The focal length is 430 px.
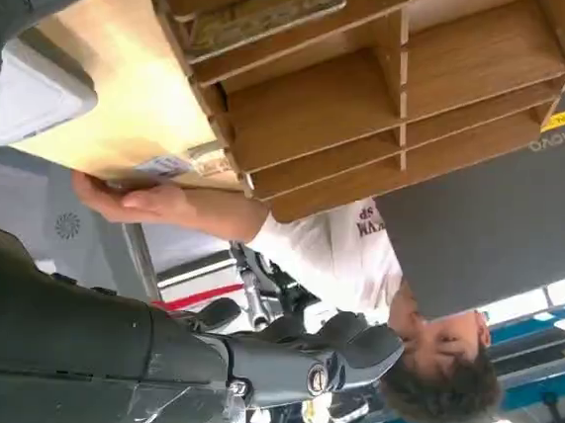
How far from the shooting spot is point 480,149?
304 mm

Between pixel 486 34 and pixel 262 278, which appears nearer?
pixel 486 34

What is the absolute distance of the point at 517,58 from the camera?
10.28 inches

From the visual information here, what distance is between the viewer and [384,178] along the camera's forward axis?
1.022 ft

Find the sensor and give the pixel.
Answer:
(38, 94)

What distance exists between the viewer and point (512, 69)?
26.0 cm

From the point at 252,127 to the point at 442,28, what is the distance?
0.138 m

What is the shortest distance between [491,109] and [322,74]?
11.2 centimetres

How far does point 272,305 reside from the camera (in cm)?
231.7

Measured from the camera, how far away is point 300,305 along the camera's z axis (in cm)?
227.0

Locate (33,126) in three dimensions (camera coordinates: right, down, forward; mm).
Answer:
(-177, -60, 304)

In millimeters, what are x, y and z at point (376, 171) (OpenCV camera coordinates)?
(69, -29, 313)

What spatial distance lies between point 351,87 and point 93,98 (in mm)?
181

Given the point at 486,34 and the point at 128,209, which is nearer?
the point at 486,34

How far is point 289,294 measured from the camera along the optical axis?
7.497ft

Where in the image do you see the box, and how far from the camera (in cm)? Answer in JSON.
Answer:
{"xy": [399, 87], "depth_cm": 24.2}

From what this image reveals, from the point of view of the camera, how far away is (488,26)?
0.270 metres

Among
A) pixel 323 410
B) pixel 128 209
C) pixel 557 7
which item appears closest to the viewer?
pixel 557 7

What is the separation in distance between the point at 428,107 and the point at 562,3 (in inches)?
3.61
